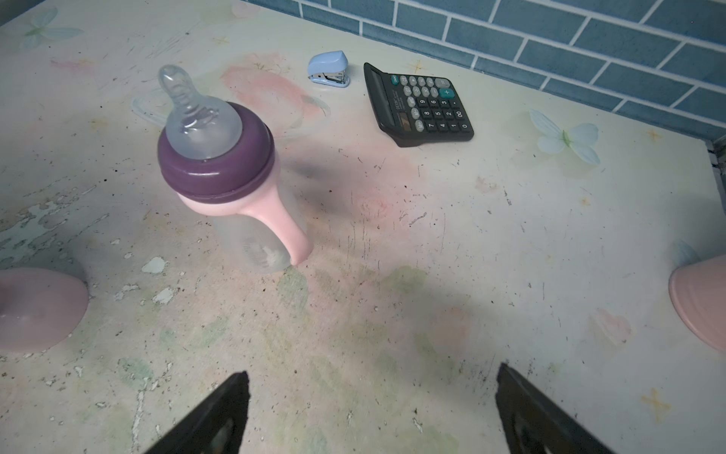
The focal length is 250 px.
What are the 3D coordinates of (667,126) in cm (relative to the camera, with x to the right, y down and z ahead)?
(48.0, -16.2, 40.5)

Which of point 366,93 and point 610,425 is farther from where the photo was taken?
point 366,93

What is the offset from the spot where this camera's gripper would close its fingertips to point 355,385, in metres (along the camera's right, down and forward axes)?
(-0.011, 0.077, 0.138)

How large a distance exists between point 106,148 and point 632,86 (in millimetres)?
745

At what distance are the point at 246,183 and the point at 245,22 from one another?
47.9 cm

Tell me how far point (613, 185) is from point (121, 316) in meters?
0.608

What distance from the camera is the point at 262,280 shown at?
0.267m

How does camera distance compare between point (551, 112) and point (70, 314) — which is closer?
point (70, 314)

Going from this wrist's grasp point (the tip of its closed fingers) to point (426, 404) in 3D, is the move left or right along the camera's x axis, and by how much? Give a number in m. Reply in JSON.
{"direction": "right", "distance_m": 0.053}

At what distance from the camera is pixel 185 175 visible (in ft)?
0.474

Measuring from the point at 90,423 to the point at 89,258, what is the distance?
147 millimetres

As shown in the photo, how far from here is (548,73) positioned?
0.416 metres

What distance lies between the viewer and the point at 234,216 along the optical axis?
0.186 m

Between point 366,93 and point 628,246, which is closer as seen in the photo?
point 628,246

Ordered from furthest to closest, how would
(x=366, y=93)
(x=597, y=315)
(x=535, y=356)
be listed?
(x=366, y=93) → (x=597, y=315) → (x=535, y=356)

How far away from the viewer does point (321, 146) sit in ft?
1.146

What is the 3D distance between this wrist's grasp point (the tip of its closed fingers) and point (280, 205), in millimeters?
125

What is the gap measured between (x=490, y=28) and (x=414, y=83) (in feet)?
0.530

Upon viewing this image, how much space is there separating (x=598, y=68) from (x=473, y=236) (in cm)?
33.6

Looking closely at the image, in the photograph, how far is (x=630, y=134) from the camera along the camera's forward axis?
40.5 centimetres

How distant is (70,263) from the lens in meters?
0.263

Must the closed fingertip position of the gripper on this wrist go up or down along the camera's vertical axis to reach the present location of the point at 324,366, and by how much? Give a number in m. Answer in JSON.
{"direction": "down", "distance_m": 0.063}

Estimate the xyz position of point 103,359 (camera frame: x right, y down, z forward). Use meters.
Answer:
(-0.238, 0.104, 0.229)

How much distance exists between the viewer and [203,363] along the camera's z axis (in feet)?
0.763

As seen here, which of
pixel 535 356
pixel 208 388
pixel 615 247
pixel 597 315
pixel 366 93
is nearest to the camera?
pixel 208 388

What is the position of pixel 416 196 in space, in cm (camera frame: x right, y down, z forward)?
(6.4, -4.5, 32.3)

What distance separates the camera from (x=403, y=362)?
0.243 metres
